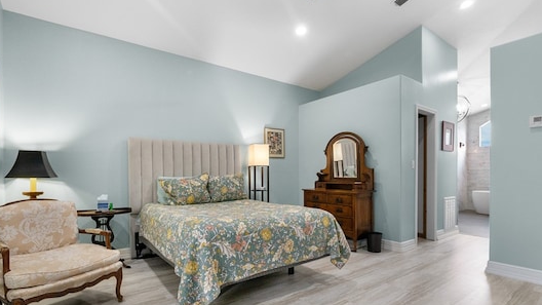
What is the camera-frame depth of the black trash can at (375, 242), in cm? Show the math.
Edge pixels: (374, 231), (374, 253)
True span across the view ≈ 30.9 cm
Span in the image = 253 − 231 = 22 px
Focal length ≈ 280 px
Depth = focal length × true span ÷ span in the image = 280 × 30.9 ÷ 22 = 393.3 cm
